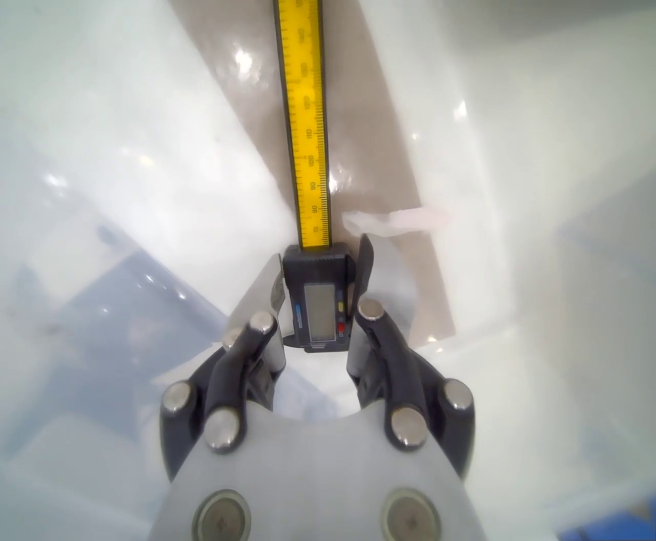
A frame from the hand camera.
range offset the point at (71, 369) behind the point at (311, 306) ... 6 centimetres.
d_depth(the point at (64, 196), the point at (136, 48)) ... 3 centimetres.
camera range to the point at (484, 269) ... 14 centimetres.
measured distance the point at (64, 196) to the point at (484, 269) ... 22 centimetres.
